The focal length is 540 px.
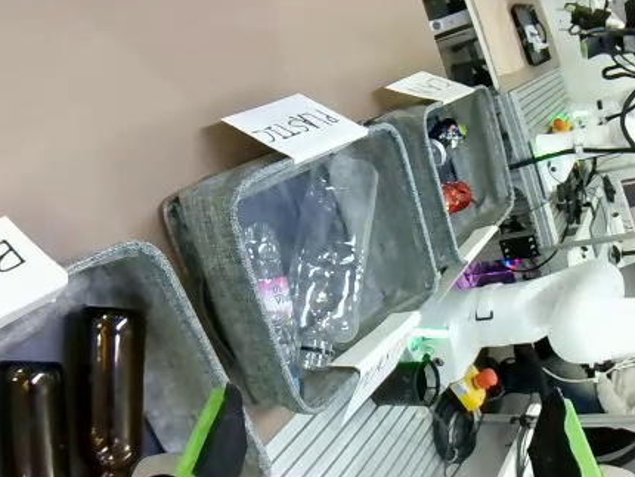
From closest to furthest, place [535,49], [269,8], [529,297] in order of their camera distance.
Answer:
[269,8]
[529,297]
[535,49]

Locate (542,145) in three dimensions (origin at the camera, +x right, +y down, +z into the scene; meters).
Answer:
(0.825, -0.354, 1.844)

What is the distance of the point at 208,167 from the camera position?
531 mm

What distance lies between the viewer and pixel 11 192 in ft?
1.228

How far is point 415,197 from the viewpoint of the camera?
2.082 ft

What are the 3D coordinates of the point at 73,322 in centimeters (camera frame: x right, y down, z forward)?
(-19.6, 6.4, 39.4)

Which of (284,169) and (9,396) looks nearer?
(9,396)

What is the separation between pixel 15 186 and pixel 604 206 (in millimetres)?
2598

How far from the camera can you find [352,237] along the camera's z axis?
669 mm

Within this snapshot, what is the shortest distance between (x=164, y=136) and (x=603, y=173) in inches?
98.11

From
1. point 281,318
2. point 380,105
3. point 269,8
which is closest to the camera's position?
point 281,318

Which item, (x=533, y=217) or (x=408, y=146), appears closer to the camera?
(x=408, y=146)

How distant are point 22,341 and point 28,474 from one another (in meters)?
0.100

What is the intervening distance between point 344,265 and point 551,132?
1.689 meters

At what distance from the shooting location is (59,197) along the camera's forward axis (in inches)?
15.98

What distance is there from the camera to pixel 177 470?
101mm

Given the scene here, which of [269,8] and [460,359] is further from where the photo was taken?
[460,359]

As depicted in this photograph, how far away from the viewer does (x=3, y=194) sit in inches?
14.54

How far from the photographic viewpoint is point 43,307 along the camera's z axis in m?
0.373

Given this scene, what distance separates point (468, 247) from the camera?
2.515 ft

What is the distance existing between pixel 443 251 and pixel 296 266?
22.0cm

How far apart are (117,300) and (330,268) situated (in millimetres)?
288

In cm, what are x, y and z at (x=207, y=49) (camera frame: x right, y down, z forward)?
(-12.0, -20.4, 54.7)
